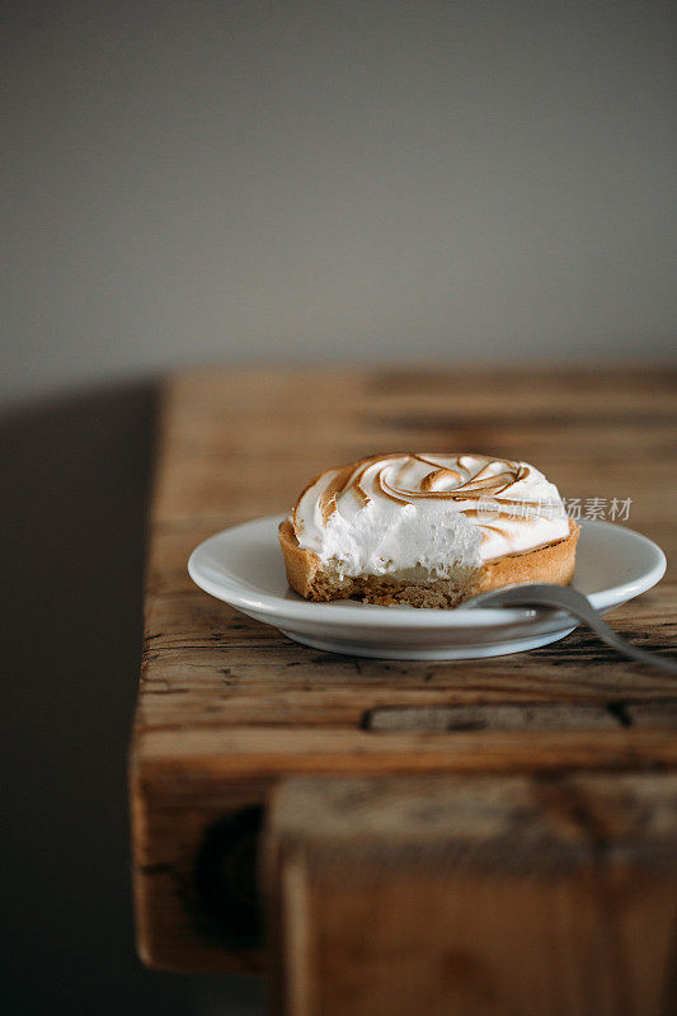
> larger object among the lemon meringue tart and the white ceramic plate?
The white ceramic plate.
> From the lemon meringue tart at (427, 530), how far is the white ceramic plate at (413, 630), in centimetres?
~5.0 cm.
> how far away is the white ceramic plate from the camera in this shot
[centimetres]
~43.2 cm.
